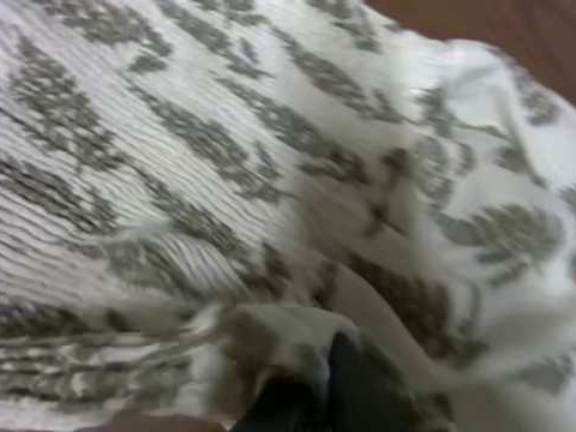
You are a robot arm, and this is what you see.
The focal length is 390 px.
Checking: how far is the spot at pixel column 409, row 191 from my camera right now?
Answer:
8in.
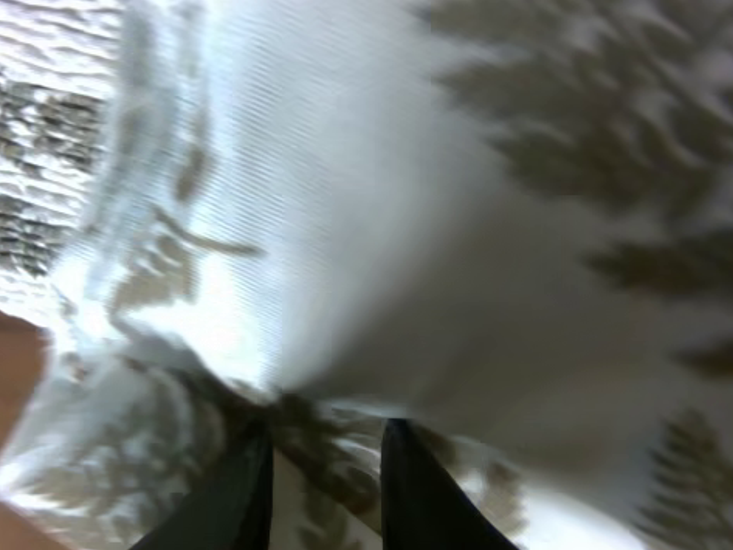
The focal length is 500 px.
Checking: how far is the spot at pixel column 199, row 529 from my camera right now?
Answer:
2in.
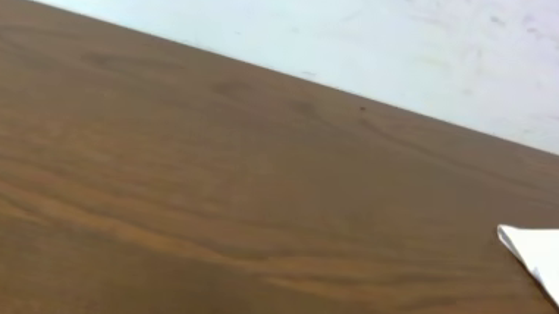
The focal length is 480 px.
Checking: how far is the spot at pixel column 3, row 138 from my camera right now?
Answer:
13in.
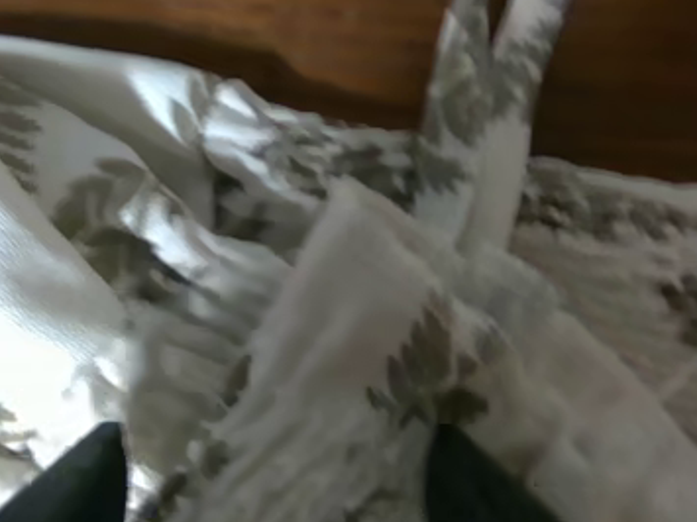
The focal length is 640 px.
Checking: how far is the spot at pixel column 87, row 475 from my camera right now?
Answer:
3in.
